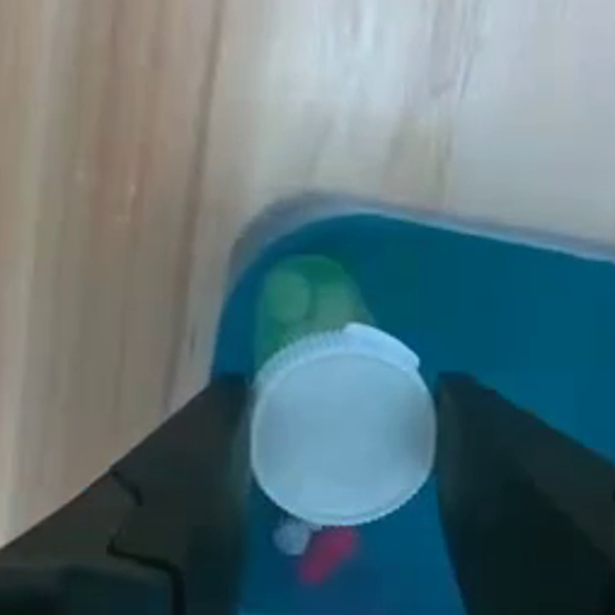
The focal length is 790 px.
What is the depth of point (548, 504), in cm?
7.0
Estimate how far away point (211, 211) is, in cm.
17.3
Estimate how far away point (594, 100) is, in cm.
17.7
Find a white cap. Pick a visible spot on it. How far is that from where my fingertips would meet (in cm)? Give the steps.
Where the fingertips would meet: at (347, 403), depth ≈ 10.9 cm
White cap: at (342, 449), depth ≈ 10.0 cm
Ahead = object depth − fingertip depth = 10.0 − 10.9 = -0.9 cm
Right of the fingertips ≈ -0.1 cm
Down from the fingertips ≈ 0.4 cm
Distance = √(ahead² + right² + down²) = √((-0.9)² + (-0.1)² + 0.4²) = 1.0 cm
